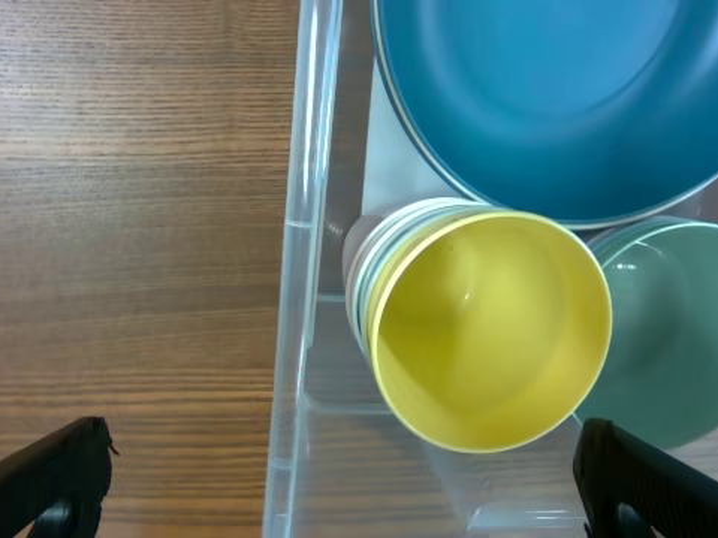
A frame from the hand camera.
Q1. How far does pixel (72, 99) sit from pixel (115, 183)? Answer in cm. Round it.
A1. approximately 5 cm

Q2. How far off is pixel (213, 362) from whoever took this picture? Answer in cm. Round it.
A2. approximately 29 cm

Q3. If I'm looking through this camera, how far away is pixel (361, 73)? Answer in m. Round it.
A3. approximately 0.26 m

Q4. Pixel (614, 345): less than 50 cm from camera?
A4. yes

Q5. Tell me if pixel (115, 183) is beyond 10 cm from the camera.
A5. yes

